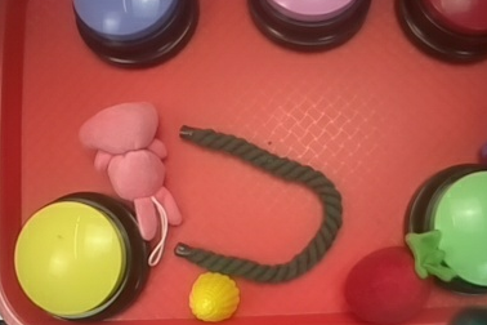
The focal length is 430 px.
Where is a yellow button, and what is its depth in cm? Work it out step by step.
Location: (70, 253)
Edges: (29, 298), (109, 218)
Size in pixels = √((109 - 29)² + (298 - 218)²) = 113 px
Actual size ≈ 7.0 cm
Distance from the camera = focal length · actual size / size in pixels = 430 · 7.0 / 113 = 26.6 cm
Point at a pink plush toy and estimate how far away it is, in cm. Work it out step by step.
Location: (119, 133)
Edges: (108, 109), (175, 225)
Size in pixels = √((175 - 108)² + (225 - 109)²) = 134 px
Actual size ≈ 8.6 cm
Distance from the camera = focal length · actual size / size in pixels = 430 · 8.6 / 134 = 27.6 cm
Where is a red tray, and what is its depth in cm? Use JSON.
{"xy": [371, 111], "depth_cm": 30.2}
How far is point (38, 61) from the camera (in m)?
0.301
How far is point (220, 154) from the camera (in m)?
0.297
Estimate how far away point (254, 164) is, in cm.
29.4
